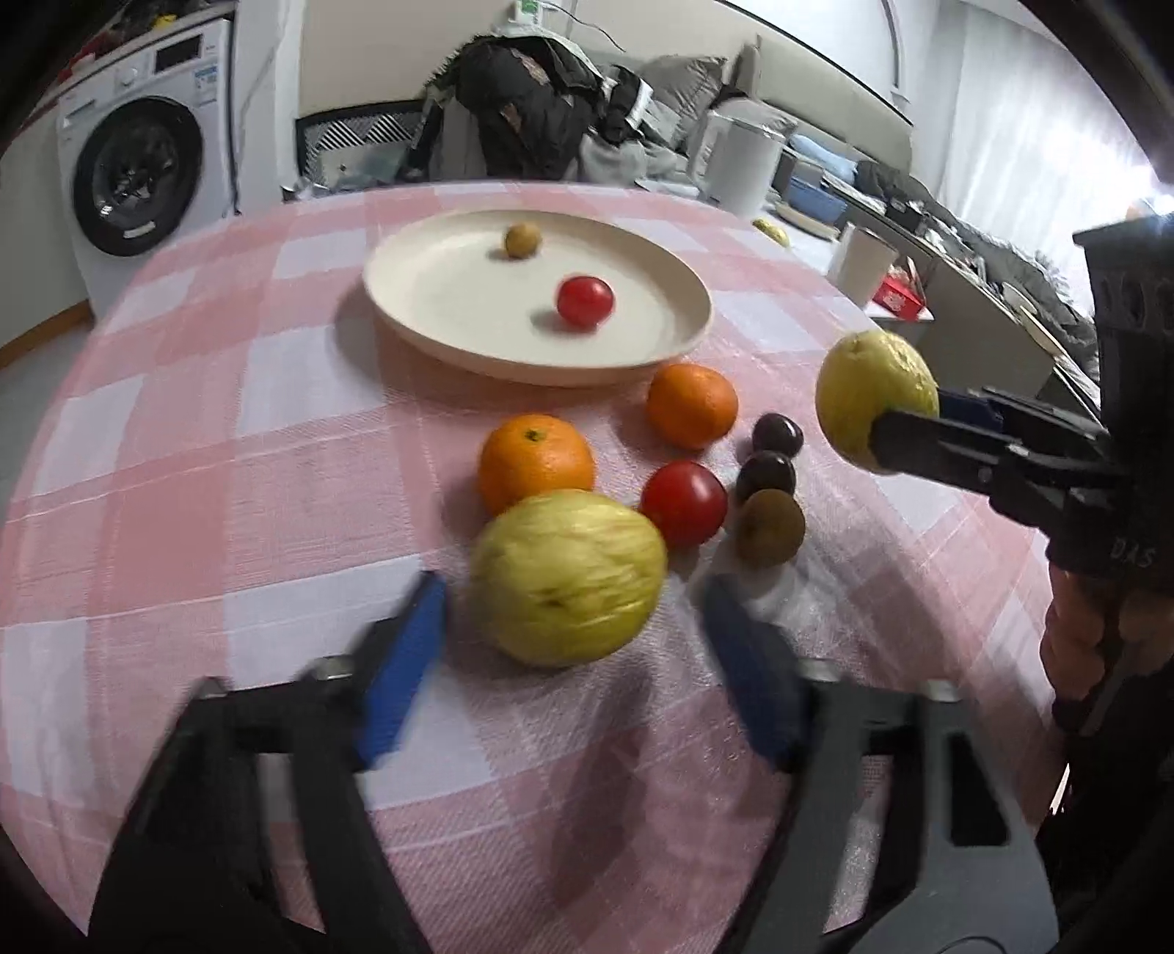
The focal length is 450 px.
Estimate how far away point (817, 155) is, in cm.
149.7
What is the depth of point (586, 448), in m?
0.149
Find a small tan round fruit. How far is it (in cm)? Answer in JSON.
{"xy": [772, 525], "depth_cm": 14.8}
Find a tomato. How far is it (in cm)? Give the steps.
Position in the image: (682, 498)
Endpoints: (659, 469), (712, 537)
Span in pixels = sqrt((712 - 659)^2 + (537 - 469)^2) = 86 px
Physical span ≈ 2.9 cm
Depth = focal length * physical span / span in pixels = 450 * 2.9 / 86 = 15.2 cm
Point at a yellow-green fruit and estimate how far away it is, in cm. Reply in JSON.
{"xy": [569, 571], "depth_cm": 10.1}
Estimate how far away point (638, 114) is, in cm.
101.0
